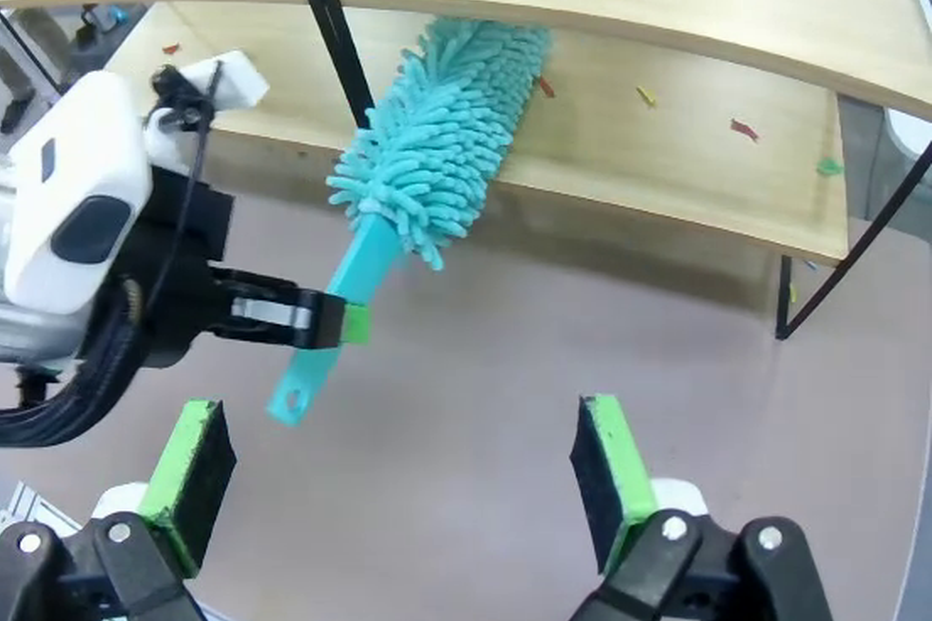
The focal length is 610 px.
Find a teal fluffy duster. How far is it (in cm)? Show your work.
Pixel: (443, 142)
Opposite edges: (370, 123), (484, 188)
Apparent span = sqrt((484 - 370)**2 + (188 - 123)**2) = 131 px
Physical span ~ 9.0 cm
Depth = focal length * physical span / apparent span = 610 * 9.0 / 131 = 41.9 cm
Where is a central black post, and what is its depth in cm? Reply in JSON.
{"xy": [340, 17], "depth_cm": 37.6}
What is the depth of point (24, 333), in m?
0.205
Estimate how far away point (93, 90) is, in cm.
20.7
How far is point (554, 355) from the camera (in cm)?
56.5
